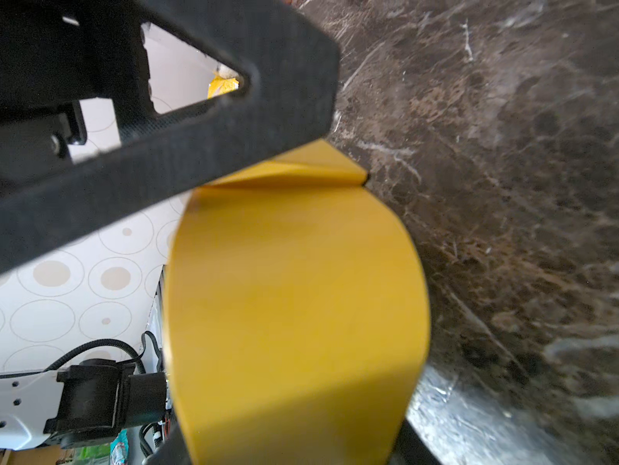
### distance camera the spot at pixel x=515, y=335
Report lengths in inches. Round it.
Looks like 4 inches.

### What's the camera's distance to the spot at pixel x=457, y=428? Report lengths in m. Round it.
I'd say 0.12 meters.

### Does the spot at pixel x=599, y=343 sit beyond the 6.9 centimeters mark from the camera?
yes

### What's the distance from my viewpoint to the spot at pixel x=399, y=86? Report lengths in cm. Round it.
I'd estimate 17 centimeters.

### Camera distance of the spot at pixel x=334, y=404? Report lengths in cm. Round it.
Around 5 centimeters.

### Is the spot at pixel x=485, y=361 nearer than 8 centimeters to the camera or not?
no

